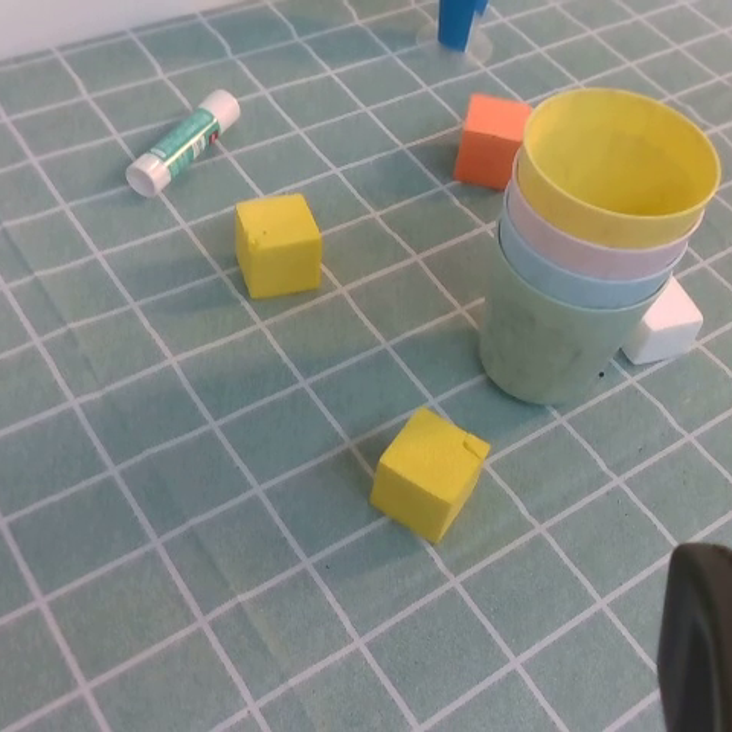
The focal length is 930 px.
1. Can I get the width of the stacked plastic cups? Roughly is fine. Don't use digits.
three inches
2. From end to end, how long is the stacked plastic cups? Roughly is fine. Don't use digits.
six inches
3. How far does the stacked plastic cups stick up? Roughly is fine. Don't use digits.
five inches
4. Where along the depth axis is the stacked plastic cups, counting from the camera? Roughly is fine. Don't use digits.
sixteen inches
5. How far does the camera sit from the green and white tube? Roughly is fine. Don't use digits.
nineteen inches
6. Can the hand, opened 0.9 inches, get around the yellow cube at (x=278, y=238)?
no
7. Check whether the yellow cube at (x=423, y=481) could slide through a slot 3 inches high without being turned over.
yes
